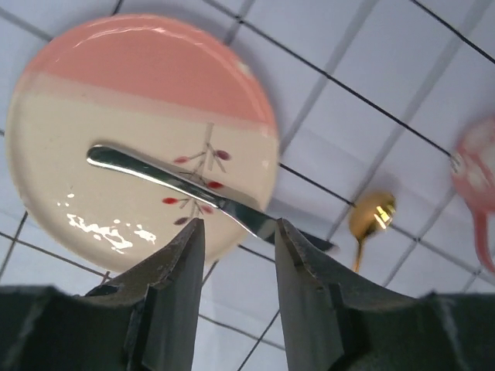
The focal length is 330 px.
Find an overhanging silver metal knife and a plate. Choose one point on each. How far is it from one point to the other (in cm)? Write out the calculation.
Overhanging silver metal knife: pixel (105, 158), depth ≈ 26.4 cm
Plate: pixel (135, 84), depth ≈ 25.2 cm
Gap across the image ≈ 6.1 cm
Depth gap = 26.4 - 25.2 = 1.2 cm
Total distance = √(gap across the image² + depth gap²) = √(6.1² + 1.2²) = 6.2 cm
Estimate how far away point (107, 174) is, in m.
0.27
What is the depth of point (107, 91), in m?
0.25
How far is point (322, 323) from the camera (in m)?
0.06
